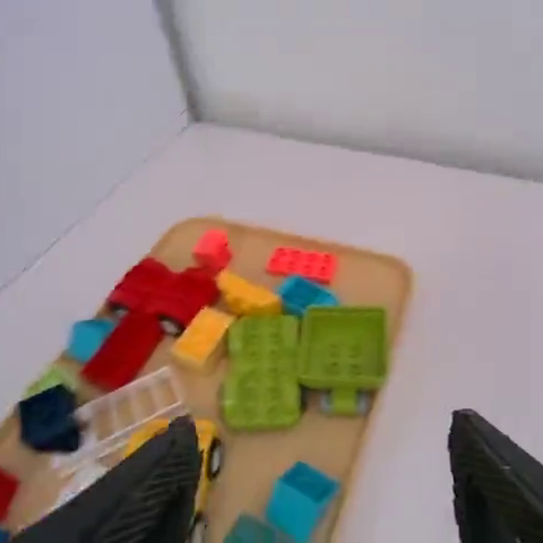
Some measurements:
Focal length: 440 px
Project the centers of the small yellow block near [203, 337] and the loose cyan block near [303, 498] onto the image's horizontal axis. Which end of the resulting interval, left or right, comes from the loose cyan block near [303, 498]?
right
On a round trip from its current spot to the small yellow block near [203, 337] and back, does the gripper's return leg head left in the camera view?
no
Should a planner that only sees the right half of the picture be able to grasp the wooden tray near [370, 273]?
yes
